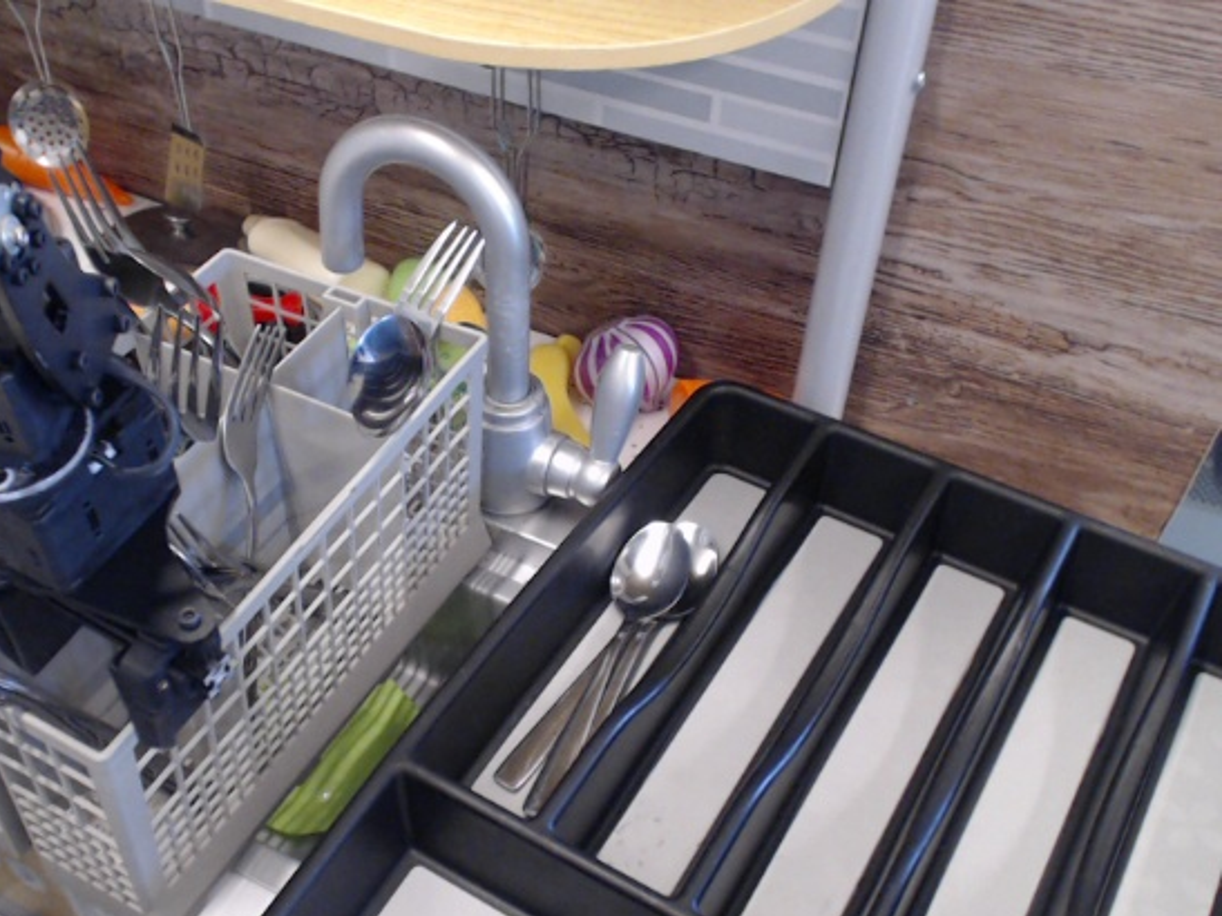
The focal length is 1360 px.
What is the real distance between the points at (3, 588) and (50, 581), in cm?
4.8
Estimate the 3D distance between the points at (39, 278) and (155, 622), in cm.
9.7
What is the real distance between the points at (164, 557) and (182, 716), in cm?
6.1
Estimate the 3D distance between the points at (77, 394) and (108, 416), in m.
0.02
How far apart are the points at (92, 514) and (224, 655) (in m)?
0.05
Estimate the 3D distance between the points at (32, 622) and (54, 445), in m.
0.10
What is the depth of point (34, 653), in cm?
41.6
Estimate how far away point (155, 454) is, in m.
0.36
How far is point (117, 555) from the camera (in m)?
0.36
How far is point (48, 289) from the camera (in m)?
0.30
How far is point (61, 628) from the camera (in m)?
0.42
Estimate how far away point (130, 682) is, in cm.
36.2
